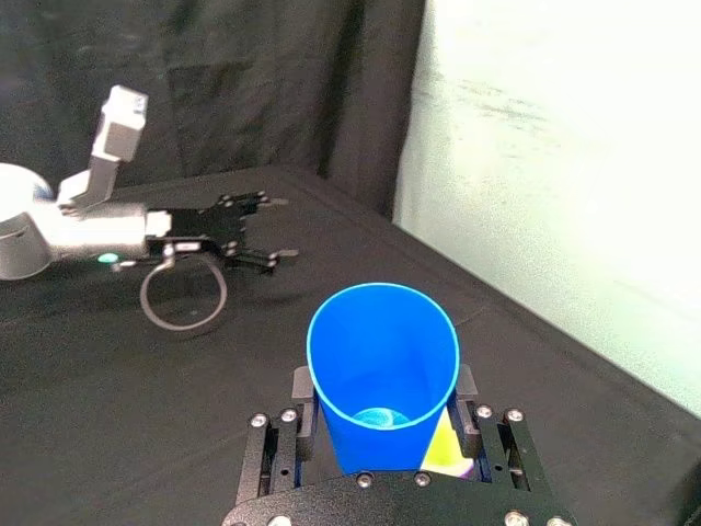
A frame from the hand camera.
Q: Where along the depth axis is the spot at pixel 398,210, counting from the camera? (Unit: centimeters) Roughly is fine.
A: roughly 115 centimeters
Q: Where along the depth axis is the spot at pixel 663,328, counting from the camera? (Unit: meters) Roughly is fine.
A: roughly 0.66 meters
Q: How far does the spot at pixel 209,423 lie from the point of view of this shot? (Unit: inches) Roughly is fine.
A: roughly 15 inches
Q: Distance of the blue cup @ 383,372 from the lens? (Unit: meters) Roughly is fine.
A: roughly 0.21 meters
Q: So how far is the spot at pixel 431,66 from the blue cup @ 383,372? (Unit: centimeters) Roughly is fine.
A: roughly 87 centimeters
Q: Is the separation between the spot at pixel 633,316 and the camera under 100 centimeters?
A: yes
